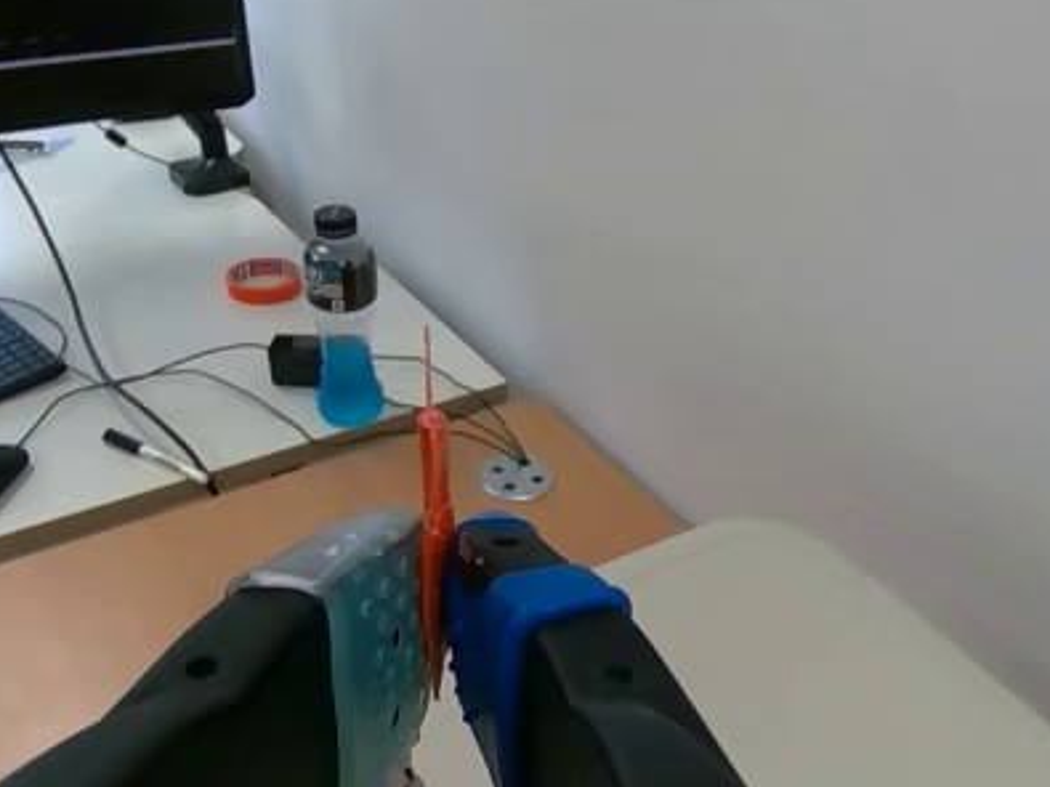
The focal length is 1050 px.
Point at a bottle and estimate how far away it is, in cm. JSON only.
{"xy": [341, 267], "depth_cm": 96.8}
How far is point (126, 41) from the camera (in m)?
1.22
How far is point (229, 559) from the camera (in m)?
0.93
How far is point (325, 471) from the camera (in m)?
1.03
